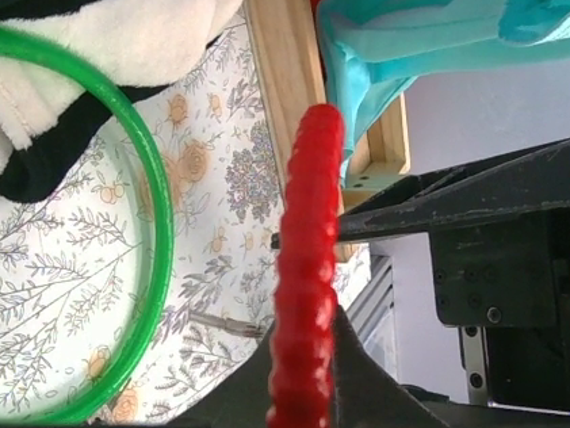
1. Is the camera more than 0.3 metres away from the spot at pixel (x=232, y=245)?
Yes.
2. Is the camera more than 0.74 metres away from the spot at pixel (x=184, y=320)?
No.
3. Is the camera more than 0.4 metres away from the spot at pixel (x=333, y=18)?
Yes.
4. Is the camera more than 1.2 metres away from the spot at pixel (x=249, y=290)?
No.
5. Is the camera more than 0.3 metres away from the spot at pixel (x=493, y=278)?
No.
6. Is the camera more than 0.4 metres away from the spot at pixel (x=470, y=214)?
No.
